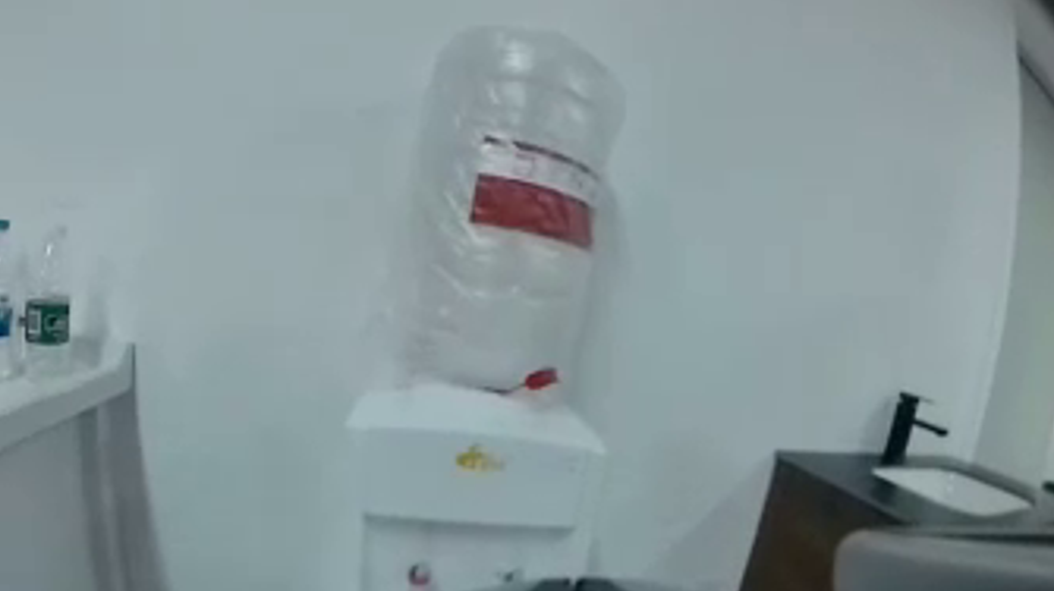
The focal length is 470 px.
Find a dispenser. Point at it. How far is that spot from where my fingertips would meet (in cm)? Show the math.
Where the fingertips would meet: at (588, 563), depth: about 11.0 cm
Dispenser: at (464, 504), depth: about 48.2 cm
Forward = object depth - fingertip depth = 48.2 - 11.0 = 37.2 cm
Right of the fingertips: about -10.5 cm
Down from the fingertips: about 11.5 cm
Distance = sqrt(forward^2 + right^2 + down^2) = sqrt(37.2^2 + (-10.5)^2 + 11.5^2) = 40.3 cm
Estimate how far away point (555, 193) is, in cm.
50.8
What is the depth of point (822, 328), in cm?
95.8
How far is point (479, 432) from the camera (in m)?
0.480
